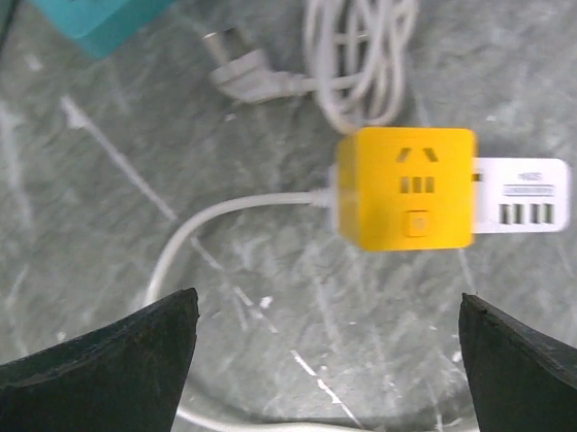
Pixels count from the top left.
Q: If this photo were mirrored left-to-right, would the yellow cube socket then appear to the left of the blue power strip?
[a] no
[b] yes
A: b
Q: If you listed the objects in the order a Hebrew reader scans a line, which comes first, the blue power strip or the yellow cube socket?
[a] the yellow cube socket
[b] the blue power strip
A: a
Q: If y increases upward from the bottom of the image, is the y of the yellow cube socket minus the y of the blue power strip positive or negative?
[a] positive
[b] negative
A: b
